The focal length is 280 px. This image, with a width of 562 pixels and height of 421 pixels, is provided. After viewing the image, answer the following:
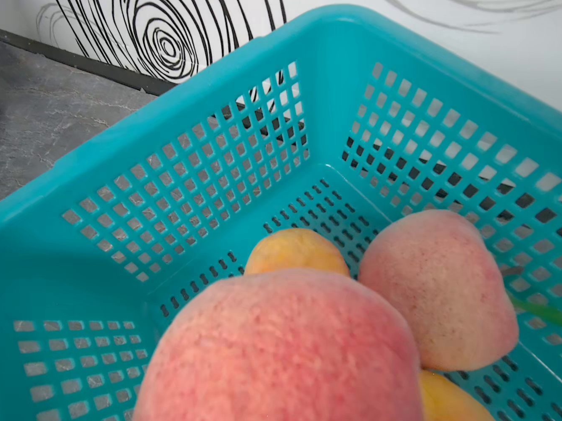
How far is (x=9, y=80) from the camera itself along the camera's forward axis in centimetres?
35.5

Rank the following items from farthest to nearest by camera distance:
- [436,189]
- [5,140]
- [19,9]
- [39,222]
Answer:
[19,9]
[5,140]
[436,189]
[39,222]

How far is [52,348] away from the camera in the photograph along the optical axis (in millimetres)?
138

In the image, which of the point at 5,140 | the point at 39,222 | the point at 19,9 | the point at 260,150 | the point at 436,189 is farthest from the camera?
the point at 19,9

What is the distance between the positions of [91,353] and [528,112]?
247mm

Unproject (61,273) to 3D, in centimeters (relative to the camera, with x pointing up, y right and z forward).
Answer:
(-3.5, -12.9, 15.7)

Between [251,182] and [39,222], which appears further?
[251,182]

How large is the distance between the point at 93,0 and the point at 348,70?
0.330 m

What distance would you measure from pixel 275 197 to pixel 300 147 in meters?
0.044

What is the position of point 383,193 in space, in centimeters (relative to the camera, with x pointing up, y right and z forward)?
(1.2, 8.1, 23.0)

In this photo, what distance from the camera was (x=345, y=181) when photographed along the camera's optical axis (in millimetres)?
245

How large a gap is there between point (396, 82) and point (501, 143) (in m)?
0.064

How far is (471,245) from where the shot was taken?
0.134 m

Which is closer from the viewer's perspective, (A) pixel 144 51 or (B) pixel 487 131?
(B) pixel 487 131

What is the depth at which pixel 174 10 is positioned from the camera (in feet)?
0.966

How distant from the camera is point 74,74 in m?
0.350

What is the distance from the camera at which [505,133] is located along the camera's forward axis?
145 millimetres

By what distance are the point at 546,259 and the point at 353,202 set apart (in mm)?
119

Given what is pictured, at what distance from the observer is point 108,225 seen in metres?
0.174

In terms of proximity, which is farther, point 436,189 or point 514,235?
point 436,189

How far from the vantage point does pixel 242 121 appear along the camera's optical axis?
0.195 metres

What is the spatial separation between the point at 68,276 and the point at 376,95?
0.219 meters

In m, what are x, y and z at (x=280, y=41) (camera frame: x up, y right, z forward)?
(0.096, -0.001, 0.176)
